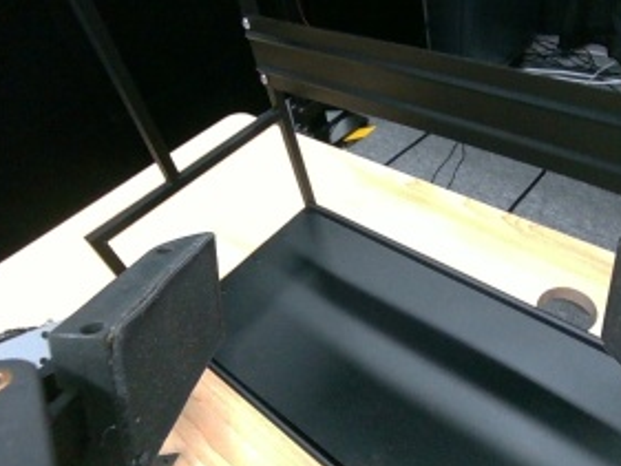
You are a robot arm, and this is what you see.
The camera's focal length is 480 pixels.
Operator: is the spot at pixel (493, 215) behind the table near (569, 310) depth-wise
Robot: yes
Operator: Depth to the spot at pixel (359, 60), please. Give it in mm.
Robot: 311 mm
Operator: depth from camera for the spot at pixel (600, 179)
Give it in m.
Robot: 0.244 m
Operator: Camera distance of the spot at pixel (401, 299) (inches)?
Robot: 15.6 in
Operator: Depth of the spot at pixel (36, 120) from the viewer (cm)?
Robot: 126.2 cm
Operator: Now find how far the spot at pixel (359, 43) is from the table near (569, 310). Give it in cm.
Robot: 26.0 cm
